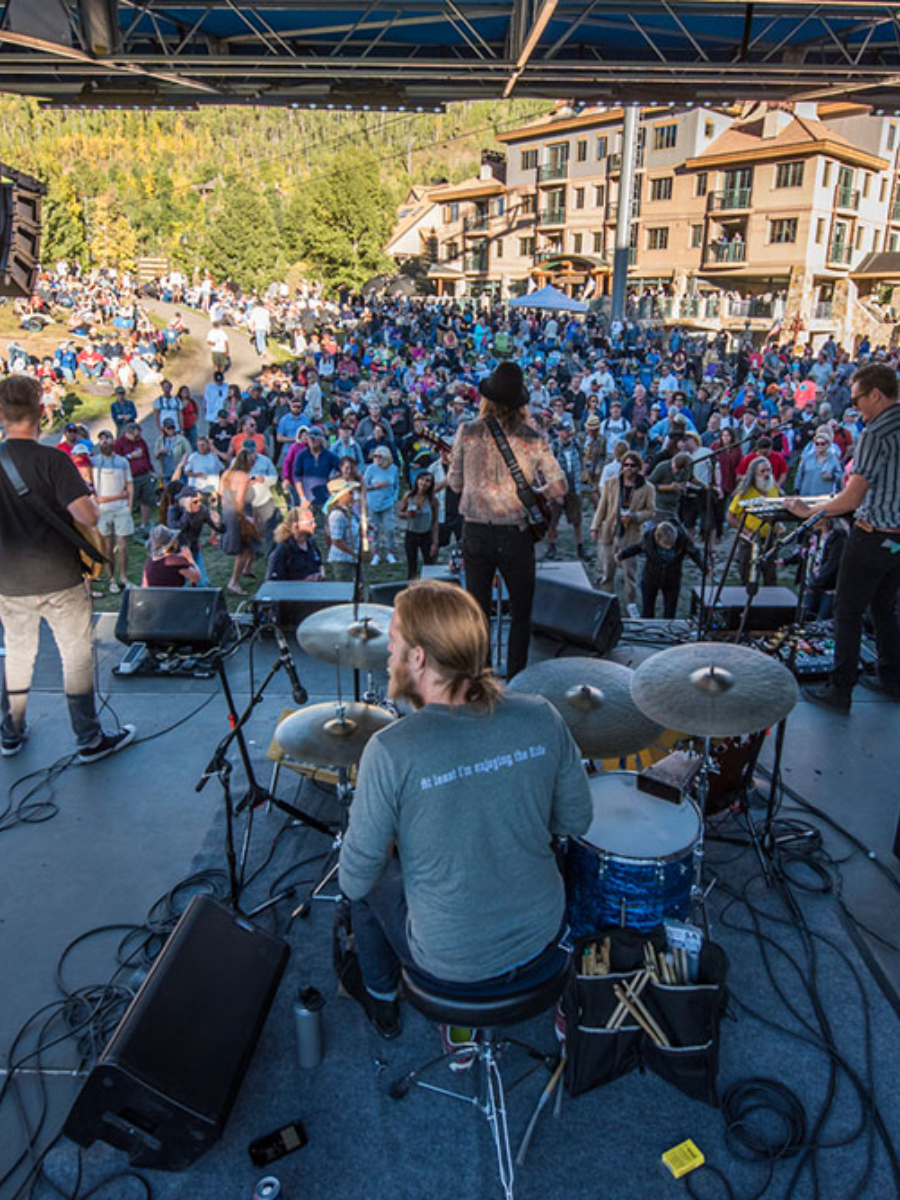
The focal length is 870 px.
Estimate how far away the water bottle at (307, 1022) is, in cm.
281.1
